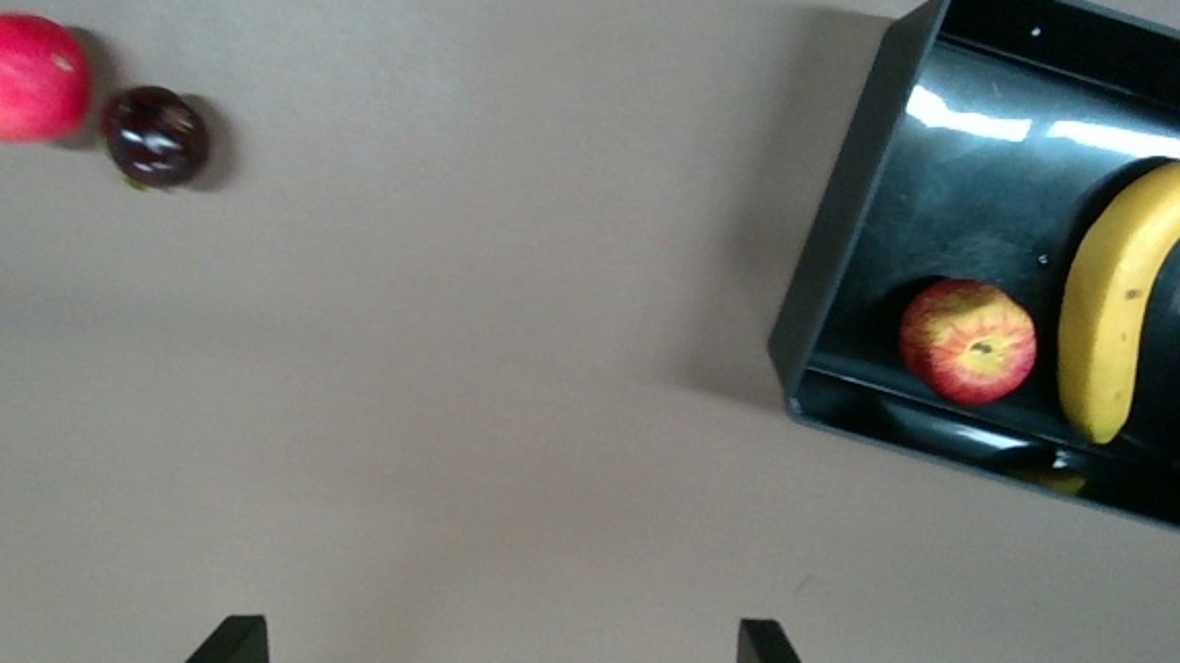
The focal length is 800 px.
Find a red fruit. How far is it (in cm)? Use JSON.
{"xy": [9, 74], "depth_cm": 44.9}
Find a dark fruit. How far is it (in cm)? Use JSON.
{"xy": [156, 136], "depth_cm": 46.6}
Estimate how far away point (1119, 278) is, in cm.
47.1
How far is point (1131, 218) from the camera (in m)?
0.47
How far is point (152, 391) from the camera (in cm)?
56.8
